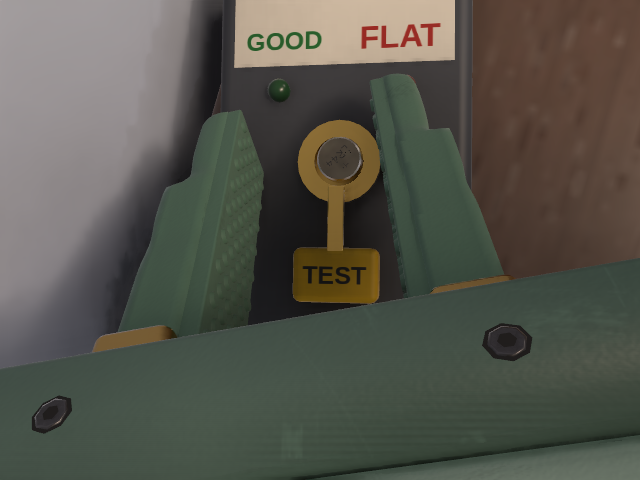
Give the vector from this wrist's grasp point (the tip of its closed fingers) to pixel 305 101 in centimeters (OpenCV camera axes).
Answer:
(-0.2, -1.0, 1.1)

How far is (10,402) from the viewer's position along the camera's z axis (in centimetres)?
6.9

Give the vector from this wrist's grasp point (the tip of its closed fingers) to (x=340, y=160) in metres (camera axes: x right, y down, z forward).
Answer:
(0.007, 0.008, 0.004)

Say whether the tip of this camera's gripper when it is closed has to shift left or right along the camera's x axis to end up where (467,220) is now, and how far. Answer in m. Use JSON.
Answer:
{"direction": "right", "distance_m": 0.025}

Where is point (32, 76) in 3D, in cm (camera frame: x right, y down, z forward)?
(-6.3, -3.6, 12.8)

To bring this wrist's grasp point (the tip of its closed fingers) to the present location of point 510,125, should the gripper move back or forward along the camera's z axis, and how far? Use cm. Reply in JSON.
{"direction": "forward", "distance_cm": 2.2}

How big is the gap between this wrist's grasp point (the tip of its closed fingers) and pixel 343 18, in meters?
0.03

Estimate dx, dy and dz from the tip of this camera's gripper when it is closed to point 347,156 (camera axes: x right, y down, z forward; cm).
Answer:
(0.9, 0.7, 0.3)

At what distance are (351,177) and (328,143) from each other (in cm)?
1.1

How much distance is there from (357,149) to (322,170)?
11mm

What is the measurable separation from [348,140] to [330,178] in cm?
1.1

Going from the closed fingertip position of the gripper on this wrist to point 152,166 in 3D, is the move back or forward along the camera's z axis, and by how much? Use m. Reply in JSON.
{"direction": "forward", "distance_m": 0.044}

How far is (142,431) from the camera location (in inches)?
2.43

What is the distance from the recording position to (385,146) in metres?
0.12

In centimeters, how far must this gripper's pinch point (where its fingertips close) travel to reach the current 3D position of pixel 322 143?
0.8

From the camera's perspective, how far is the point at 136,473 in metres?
0.06

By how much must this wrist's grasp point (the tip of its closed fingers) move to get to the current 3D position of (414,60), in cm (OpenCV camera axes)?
(2.7, -1.9, 0.7)

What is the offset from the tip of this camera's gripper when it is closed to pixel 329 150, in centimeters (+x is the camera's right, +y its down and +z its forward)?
(0.4, 0.5, 0.4)

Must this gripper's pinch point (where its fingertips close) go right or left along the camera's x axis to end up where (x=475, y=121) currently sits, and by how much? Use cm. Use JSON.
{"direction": "right", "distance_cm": 4.7}

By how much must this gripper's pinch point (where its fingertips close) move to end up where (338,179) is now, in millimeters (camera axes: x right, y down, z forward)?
(6, 12, 4)
